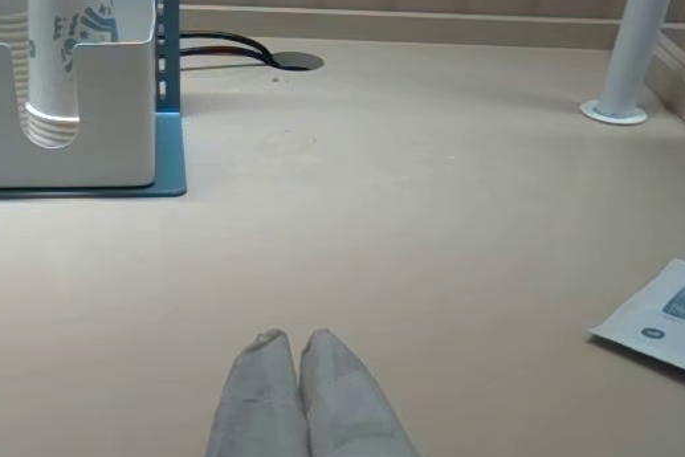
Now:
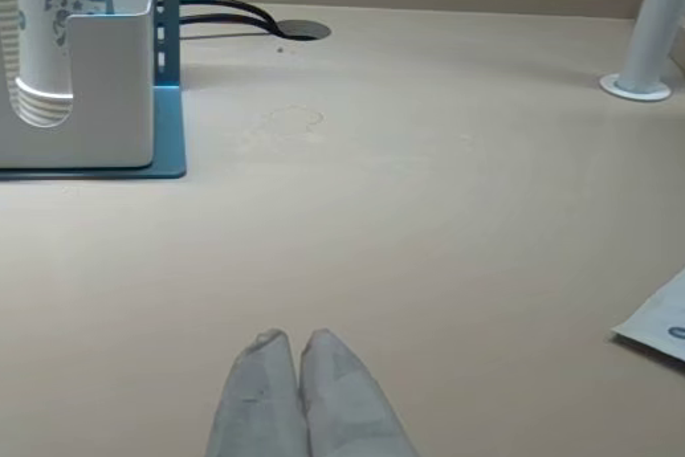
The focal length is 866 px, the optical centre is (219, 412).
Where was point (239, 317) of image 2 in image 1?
[236, 321]
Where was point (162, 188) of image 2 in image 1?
[163, 206]
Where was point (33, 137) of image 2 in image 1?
[42, 157]
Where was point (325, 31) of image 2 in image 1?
[318, 62]
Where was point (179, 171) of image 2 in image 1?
[180, 190]
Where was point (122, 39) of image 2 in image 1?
[126, 65]
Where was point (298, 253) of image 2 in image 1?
[293, 264]
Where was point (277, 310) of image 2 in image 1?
[276, 316]
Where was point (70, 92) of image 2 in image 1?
[77, 115]
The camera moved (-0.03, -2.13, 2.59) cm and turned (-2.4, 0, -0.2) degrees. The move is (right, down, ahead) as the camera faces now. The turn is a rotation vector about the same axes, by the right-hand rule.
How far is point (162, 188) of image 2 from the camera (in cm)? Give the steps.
Match in image 1: (163, 206)
Lens distortion: small
Without the rotation = (163, 206) rotated by (2.4, 0, 0.2) degrees = (163, 167)
Disparity in y = 167 - 188 = -21 px
Pixels from centre = 167 - 412 = -245 px
Depth = (focal length · move down - pixels from centre · move ahead) / disparity = (866 · (-2.13) - (-245) · 2.59) / (-21) = (-1844.58 - (-634.55)) / (-21) = -1210.03 / (-21) = 57.6 cm
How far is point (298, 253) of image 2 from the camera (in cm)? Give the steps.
Match in image 1: (293, 264)
Lens distortion: small
Without the rotation = (293, 264) rotated by (2.4, 0, 0.2) degrees = (294, 227)
Disparity in y = 227 - 253 = -26 px
Pixels from centre = 227 - 412 = -185 px
Depth = (focal length · move down - pixels from centre · move ahead) / disparity = (866 · (-2.13) - (-185) · 2.59) / (-26) = (-1844.58 - (-479.15)) / (-26) = -1365.43 / (-26) = 52.5 cm
